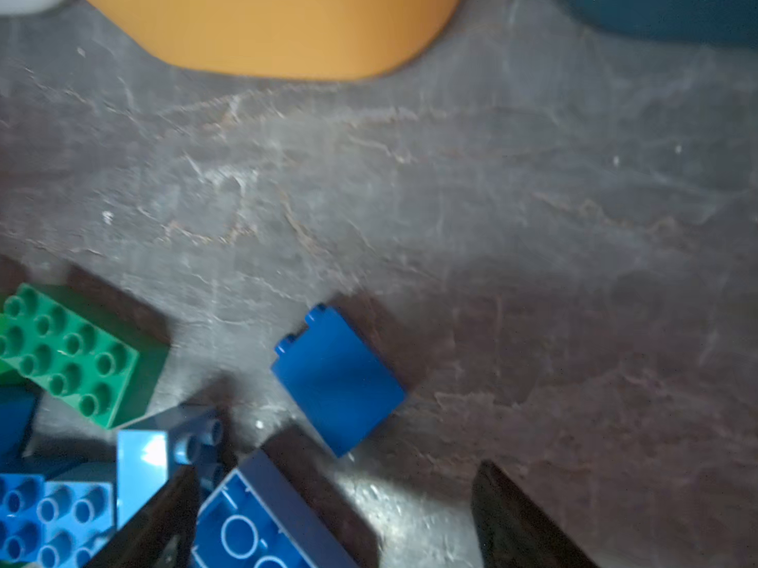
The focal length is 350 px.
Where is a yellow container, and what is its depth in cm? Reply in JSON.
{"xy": [281, 34], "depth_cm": 10.7}
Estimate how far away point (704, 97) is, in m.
0.114
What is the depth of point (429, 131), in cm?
13.2
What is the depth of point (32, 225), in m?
0.170
